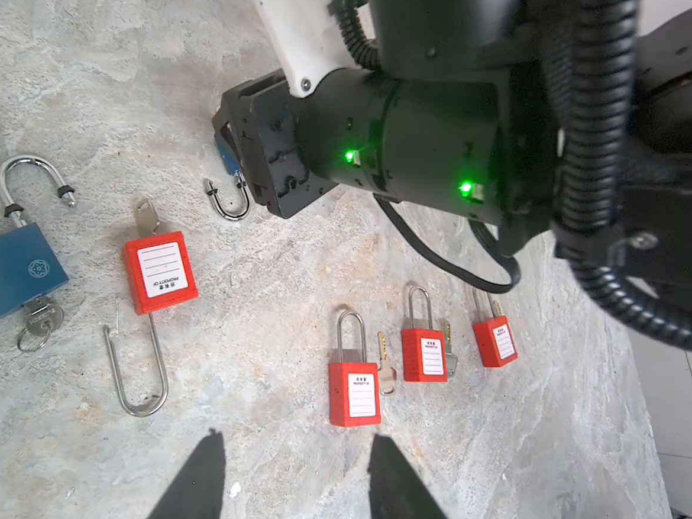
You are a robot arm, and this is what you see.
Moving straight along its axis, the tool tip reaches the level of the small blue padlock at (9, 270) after 132 millimeters.
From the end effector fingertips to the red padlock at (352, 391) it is 242 millimeters.
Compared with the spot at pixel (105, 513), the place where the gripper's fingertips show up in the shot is higher.
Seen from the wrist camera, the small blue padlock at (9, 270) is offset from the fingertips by 160 millimeters to the left.
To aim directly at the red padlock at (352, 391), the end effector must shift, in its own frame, down.
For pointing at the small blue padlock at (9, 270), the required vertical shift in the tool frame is down.
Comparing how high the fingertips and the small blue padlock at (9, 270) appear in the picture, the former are lower.
